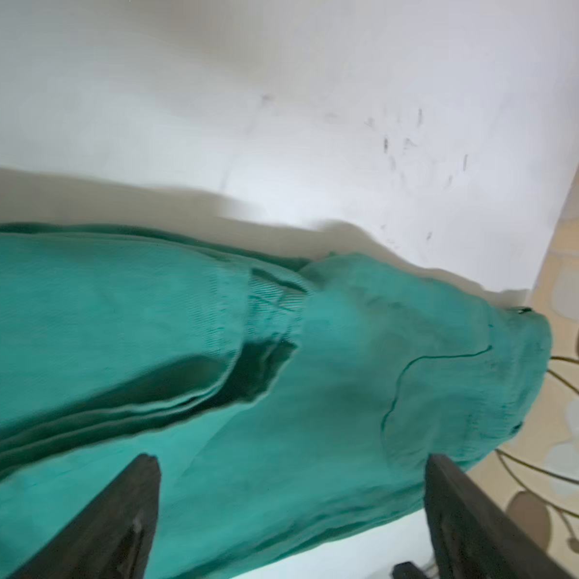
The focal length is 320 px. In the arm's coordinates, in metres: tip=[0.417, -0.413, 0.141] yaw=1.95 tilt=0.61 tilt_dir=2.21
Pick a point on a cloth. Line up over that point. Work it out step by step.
Cloth: pixel (35, 352)
Where the gripper would land: (188, 344)
Offset right in the picture ≈ -0.061 m
Offset up in the picture ≈ 0.011 m (measured in the arm's xy plane; from this camera angle, the point appears below the landing spot)
Picture right, in the arm's axes = (cos(yaw), sin(yaw)) = (cos(1.95), sin(1.95)) = (-0.370, 0.929)
Picture up, in the arm's axes = (-sin(yaw), cos(yaw)) = (-0.929, -0.370)
Move = offset right × picture right + offset up × picture up = -0.061 × (-0.370, 0.929) + 0.011 × (-0.929, -0.370) = (0.012, -0.061) m
Target = tip + move = (0.417, -0.413) + (0.012, -0.061) = (0.429, -0.474) m
Length of the move = √(0.012² + (-0.061)²) = 0.062 m
Lined up already (within 0.02 m)? 0.062 ≥ 0.02, so no
